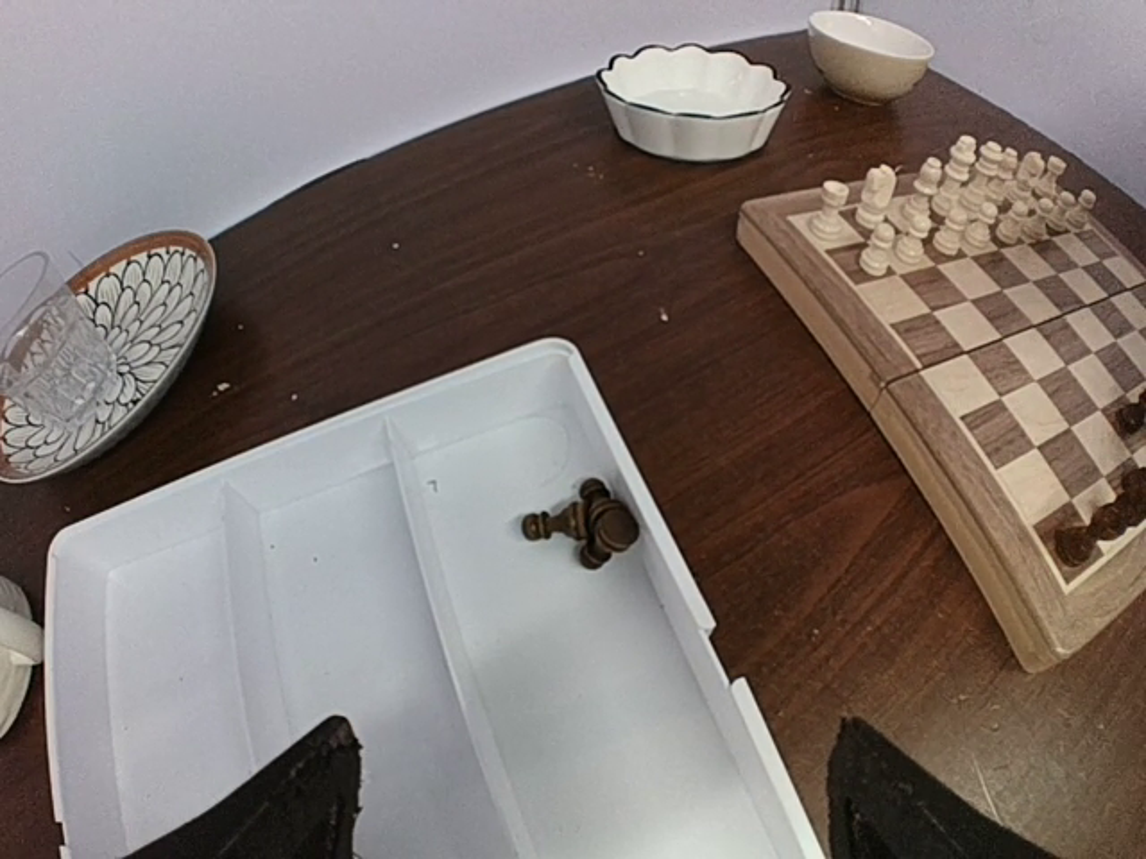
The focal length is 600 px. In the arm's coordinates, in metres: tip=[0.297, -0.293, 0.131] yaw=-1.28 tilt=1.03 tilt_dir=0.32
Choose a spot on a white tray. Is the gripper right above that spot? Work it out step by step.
White tray: at (543, 707)
Spot straight below the gripper: (609, 786)
Offset right in the picture ≈ -0.024 m
Offset up in the picture ≈ 0.029 m
Picture right, in the arm's axes = (cos(yaw), sin(yaw)) = (cos(-1.28), sin(-1.28)) = (0.287, -0.958)
Picture up, in the arm's axes = (-sin(yaw), cos(yaw)) = (0.958, 0.287)
Move = offset right × picture right + offset up × picture up = -0.024 × (0.287, -0.958) + 0.029 × (0.958, 0.287) = (0.021, 0.031) m
New position = tip + move = (0.297, -0.293) + (0.021, 0.031) = (0.318, -0.262) m
Length of the move = √(0.021² + 0.031²) = 0.037 m
Lined up (within 0.02 m)? 0.037 ≥ 0.02, so no
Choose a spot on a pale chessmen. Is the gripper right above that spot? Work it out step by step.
Pale chessmen: at (878, 255)
Spot straight below the gripper: (609, 786)
Offset right in the picture ≈ 0.144 m
Offset up in the picture ≈ 0.233 m
Picture right, in the arm's axes = (cos(yaw), sin(yaw)) = (cos(-1.28), sin(-1.28)) = (0.287, -0.958)
Picture up, in the arm's axes = (-sin(yaw), cos(yaw)) = (0.958, 0.287)
Move = offset right × picture right + offset up × picture up = 0.144 × (0.287, -0.958) + 0.233 × (0.958, 0.287) = (0.265, -0.071) m
New position = tip + move = (0.297, -0.293) + (0.265, -0.071) = (0.562, -0.364) m
Length of the move = √(0.265² + (-0.071)²) = 0.274 m
Lined up (within 0.02 m)? 0.274 ≥ 0.02, so no
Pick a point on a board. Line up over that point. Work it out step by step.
Board: at (992, 362)
Spot straight below the gripper: (609, 786)
Offset right in the picture ≈ 0.193 m
Offset up in the picture ≈ 0.169 m
Picture right, in the arm's axes = (cos(yaw), sin(yaw)) = (cos(-1.28), sin(-1.28)) = (0.287, -0.958)
Picture up, in the arm's axes = (-sin(yaw), cos(yaw)) = (0.958, 0.287)
Move = offset right × picture right + offset up × picture up = 0.193 × (0.287, -0.958) + 0.169 × (0.958, 0.287) = (0.217, -0.136) m
New position = tip + move = (0.297, -0.293) + (0.217, -0.136) = (0.514, -0.429) m
Length of the move = √(0.217² + (-0.136)²) = 0.256 m
Lined up before moving (within 0.02 m)? 0.256 ≥ 0.02, so no
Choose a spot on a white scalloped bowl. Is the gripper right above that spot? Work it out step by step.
White scalloped bowl: at (674, 117)
Spot straight below the gripper: (609, 786)
Offset right in the picture ≈ 0.047 m
Offset up in the picture ≈ 0.364 m
Picture right, in the arm's axes = (cos(yaw), sin(yaw)) = (cos(-1.28), sin(-1.28)) = (0.287, -0.958)
Picture up, in the arm's axes = (-sin(yaw), cos(yaw)) = (0.958, 0.287)
Move = offset right × picture right + offset up × picture up = 0.047 × (0.287, -0.958) + 0.364 × (0.958, 0.287) = (0.362, 0.059) m
New position = tip + move = (0.297, -0.293) + (0.362, 0.059) = (0.659, -0.234) m
Length of the move = √(0.362² + 0.059²) = 0.367 m
Lined up (within 0.02 m)? 0.367 ≥ 0.02, so no
